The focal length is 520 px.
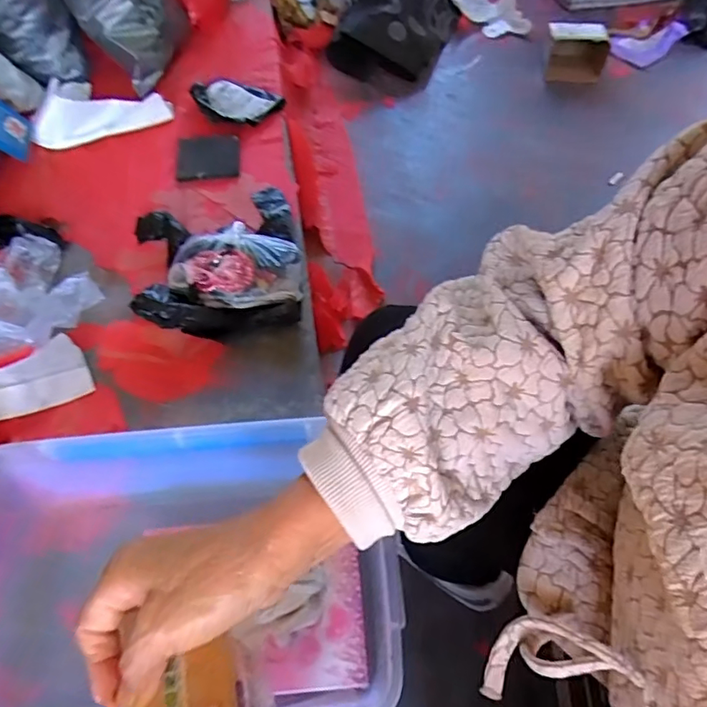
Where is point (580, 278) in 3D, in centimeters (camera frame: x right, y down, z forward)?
(10.5, -3.5, 24.4)

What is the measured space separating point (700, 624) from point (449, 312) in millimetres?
169

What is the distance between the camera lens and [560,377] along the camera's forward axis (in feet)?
0.865

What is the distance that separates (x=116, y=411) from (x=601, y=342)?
1.847 ft

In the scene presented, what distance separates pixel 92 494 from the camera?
549 millimetres

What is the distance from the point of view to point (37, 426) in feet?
1.959

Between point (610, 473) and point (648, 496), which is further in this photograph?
point (610, 473)

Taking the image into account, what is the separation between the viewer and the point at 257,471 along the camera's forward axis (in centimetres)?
54.1

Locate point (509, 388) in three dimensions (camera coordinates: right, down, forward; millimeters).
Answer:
(80, 18, 268)

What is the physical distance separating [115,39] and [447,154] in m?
0.687

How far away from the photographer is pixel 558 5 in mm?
1574

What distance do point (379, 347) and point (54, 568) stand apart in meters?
0.459

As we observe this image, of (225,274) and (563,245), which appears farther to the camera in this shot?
(225,274)

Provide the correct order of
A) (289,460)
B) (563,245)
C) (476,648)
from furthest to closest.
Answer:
(476,648) → (289,460) → (563,245)

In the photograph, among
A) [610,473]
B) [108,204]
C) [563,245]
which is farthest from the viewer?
[108,204]

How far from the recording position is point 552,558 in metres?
0.300

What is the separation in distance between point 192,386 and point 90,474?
15.3cm

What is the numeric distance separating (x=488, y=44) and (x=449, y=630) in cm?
145.5

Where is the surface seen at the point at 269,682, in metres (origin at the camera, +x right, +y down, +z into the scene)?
(-0.070, 0.274, 0.437)

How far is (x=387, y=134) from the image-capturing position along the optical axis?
122.1cm

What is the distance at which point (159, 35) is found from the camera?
37.34 inches

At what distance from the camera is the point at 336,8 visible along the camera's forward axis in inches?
60.17

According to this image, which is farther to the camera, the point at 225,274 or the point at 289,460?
the point at 225,274
